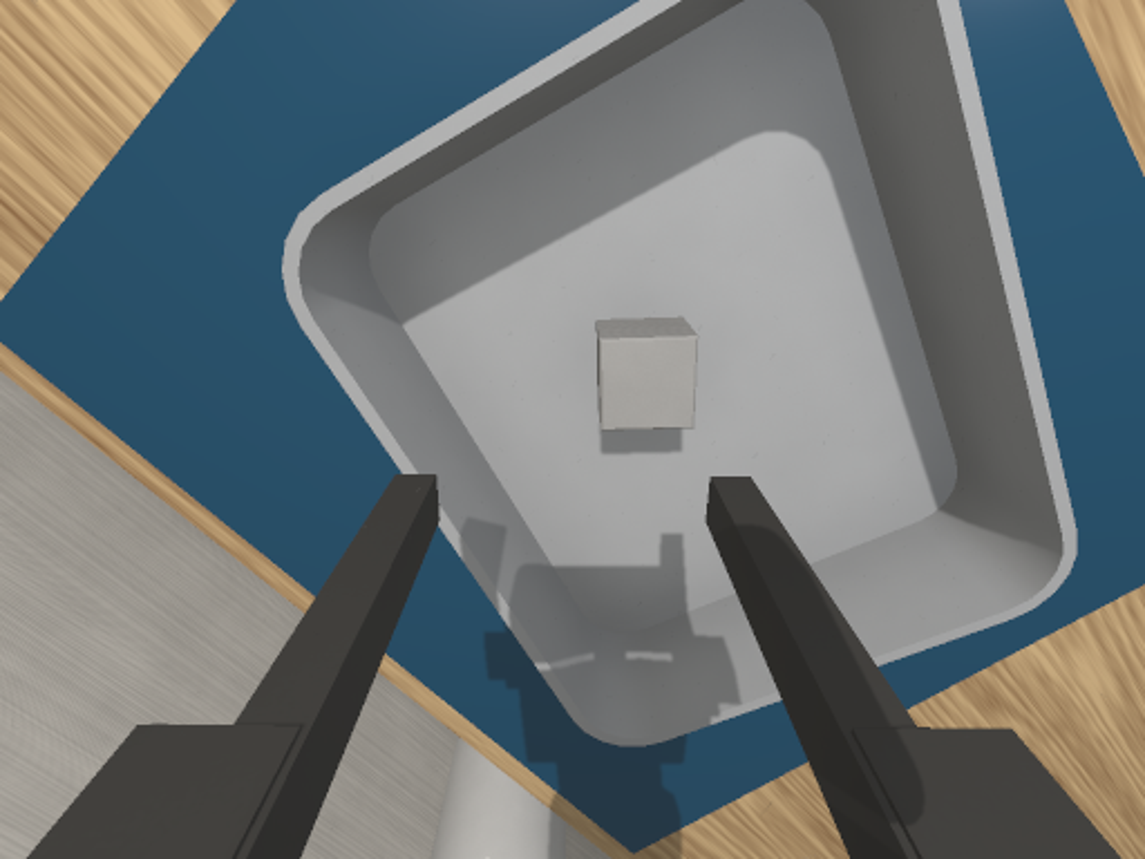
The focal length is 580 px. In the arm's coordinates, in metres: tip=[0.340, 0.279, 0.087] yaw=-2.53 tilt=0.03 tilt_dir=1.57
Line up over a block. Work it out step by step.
Block: pixel (647, 374)
Spot straight below the gripper: (575, 365)
Offset right in the picture ≈ 0.027 m
Offset up in the picture ≈ 0.007 m
Picture right, in the arm's axes = (cos(yaw), sin(yaw)) = (cos(-2.53), sin(-2.53)) = (-0.819, -0.574)
Picture up, in the arm's axes = (-sin(yaw), cos(yaw)) = (0.574, -0.819)
Move = offset right * picture right + offset up * picture up = 0.027 * (-0.819, -0.574) + 0.007 * (0.574, -0.819) = (-0.018, -0.021) m
Goal = tip + move = (0.340, 0.279) + (-0.018, -0.021) = (0.322, 0.258) m
Distance to move = sqrt((-0.018)^2 + (-0.021)^2) = 0.028 m
Lined up to begin with (within 0.02 m)? 0.028 >= 0.02, so no
